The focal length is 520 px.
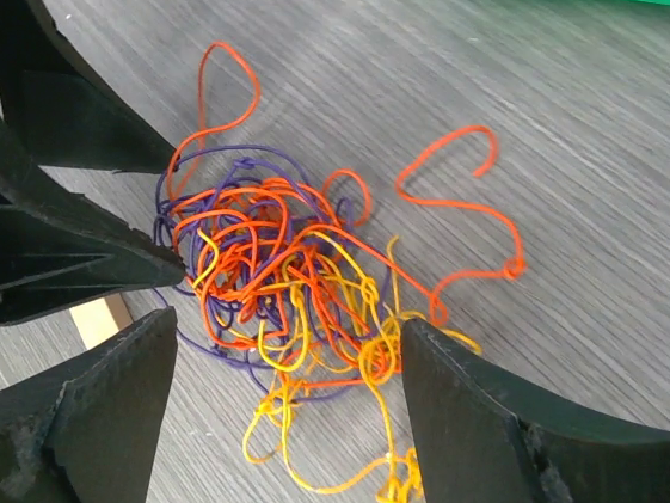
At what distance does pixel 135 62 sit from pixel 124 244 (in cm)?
15.0

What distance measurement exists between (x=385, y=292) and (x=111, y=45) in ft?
0.71

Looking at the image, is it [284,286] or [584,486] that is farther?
[284,286]

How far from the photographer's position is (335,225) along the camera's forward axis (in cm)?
23.8

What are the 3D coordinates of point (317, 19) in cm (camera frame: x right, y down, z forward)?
(-0.9, -11.3, 25.4)

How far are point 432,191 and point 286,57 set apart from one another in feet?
0.33

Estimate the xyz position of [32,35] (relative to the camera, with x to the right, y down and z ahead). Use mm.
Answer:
(-115, -82, 189)

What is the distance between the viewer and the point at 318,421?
0.775 feet

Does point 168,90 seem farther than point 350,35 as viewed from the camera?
Yes

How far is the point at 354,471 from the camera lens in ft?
0.75

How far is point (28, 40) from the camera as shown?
190mm

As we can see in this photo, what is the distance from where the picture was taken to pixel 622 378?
20.0 centimetres

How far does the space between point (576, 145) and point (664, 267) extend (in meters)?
0.06

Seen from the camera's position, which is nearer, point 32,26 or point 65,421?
point 65,421

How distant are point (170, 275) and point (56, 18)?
214 millimetres

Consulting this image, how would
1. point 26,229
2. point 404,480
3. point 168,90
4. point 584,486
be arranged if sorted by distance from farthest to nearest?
point 168,90 > point 404,480 > point 26,229 > point 584,486

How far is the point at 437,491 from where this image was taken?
10.9 centimetres

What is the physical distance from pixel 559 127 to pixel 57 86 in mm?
206

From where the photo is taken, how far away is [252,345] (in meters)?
0.24

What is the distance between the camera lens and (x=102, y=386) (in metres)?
0.09

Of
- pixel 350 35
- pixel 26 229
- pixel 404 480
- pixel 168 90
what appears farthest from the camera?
pixel 168 90

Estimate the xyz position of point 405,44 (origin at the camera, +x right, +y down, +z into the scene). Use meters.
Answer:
(0.031, -0.094, 0.239)

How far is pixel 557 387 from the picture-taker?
20.6cm
